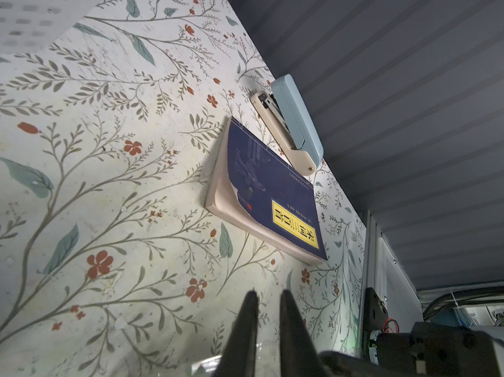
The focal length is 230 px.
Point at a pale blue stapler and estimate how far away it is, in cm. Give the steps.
Position in the image: (280, 107)
Endpoints: (271, 89), (317, 166)
Size in the image = sqrt((317 - 271)^2 + (166 - 89)^2) = 90 px
Real size: about 13.5 cm
Distance = focal length * real size / size in the image = 230 * 13.5 / 90 = 34.5 cm
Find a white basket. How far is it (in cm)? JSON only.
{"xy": [2, 12], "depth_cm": 12.0}
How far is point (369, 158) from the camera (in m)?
0.543
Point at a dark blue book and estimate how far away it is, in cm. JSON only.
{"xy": [259, 194], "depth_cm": 27.3}
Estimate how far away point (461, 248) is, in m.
0.554
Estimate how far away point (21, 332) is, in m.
0.120
